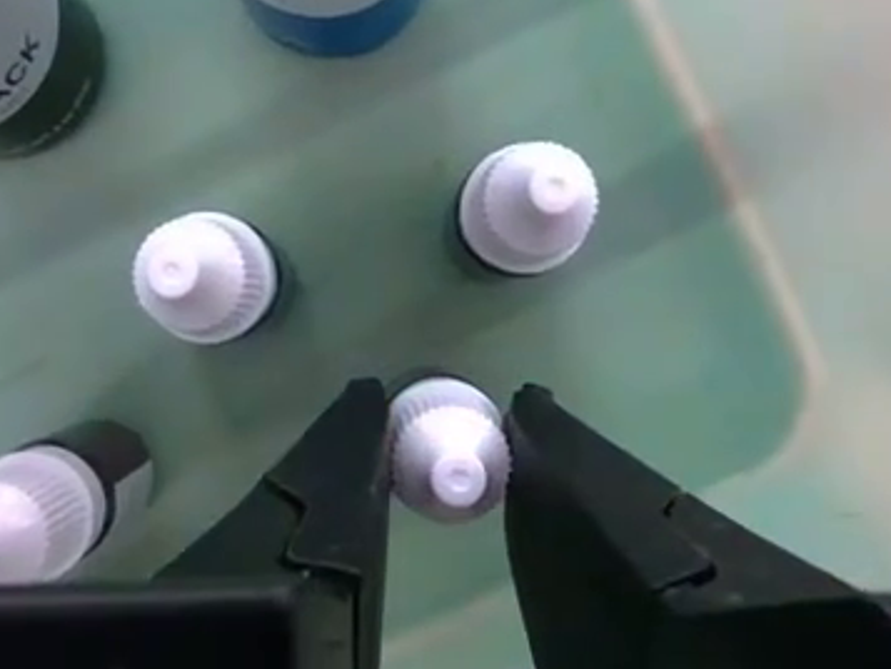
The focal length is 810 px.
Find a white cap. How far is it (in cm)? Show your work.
Pixel: (203, 258)
Opposite edges: (158, 323), (252, 229)
Apparent size = √((252 - 158)² + (323 - 229)²) = 133 px
Actual size ≈ 1.9 cm
Distance = focal length × actual size / apparent size = 810 × 1.9 / 133 = 11.6 cm
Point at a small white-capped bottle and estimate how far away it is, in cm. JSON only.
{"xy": [447, 443], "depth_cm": 9.3}
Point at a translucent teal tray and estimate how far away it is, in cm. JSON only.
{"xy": [852, 310], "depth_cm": 14.4}
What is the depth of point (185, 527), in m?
0.14
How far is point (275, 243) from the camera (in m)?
0.14
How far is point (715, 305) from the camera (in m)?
0.14
